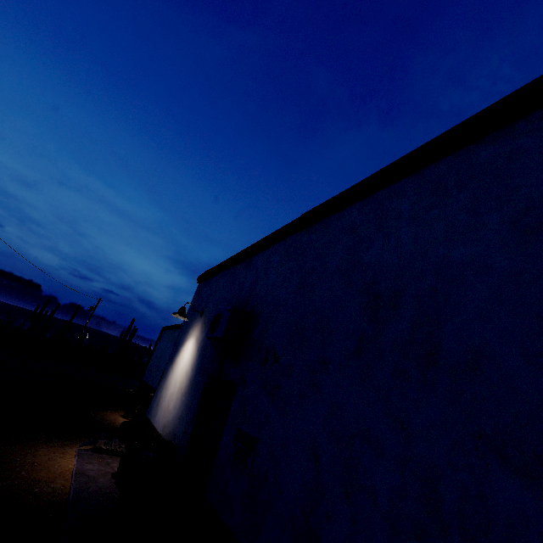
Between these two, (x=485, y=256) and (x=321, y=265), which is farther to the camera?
(x=321, y=265)

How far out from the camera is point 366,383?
7.82 ft

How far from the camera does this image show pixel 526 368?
1.58m

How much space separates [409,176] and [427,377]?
2.17m

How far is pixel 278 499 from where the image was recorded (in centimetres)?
261

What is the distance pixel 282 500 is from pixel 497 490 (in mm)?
1843

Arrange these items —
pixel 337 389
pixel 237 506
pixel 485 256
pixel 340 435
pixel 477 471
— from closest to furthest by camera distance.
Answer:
pixel 477 471 → pixel 485 256 → pixel 340 435 → pixel 337 389 → pixel 237 506

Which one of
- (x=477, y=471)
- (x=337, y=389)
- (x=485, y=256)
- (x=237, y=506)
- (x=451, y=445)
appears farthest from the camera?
(x=237, y=506)

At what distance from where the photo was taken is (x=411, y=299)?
7.78 feet

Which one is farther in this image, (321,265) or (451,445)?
(321,265)

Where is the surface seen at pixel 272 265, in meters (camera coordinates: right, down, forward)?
(0.02, -0.12, 4.99)

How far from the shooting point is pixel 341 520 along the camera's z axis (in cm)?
205

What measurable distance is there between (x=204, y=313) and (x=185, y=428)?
9.11 feet

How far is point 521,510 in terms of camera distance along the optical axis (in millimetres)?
1366

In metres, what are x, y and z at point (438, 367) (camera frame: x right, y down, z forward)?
(1.21, 0.70, 1.96)

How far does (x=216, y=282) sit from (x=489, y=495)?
21.6ft

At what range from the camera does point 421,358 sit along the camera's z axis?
2090 mm

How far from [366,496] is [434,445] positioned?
67cm

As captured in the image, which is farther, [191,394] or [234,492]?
[191,394]

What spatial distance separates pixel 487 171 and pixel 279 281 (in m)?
2.95

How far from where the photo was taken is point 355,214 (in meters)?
3.58

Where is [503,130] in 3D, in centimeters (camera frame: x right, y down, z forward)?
(202, -123, 236)

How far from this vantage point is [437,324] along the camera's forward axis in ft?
6.89
